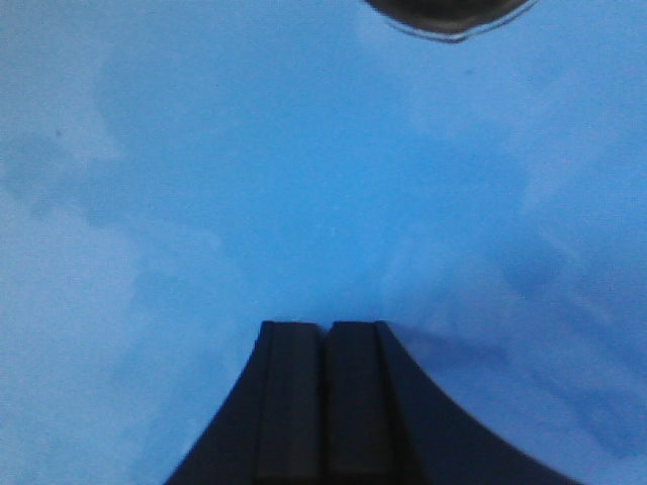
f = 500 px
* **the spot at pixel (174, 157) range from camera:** 11.2 centimetres
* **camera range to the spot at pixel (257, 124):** 11.1 centimetres
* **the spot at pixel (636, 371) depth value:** 11.5 centimetres
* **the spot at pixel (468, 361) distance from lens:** 11.6 centimetres
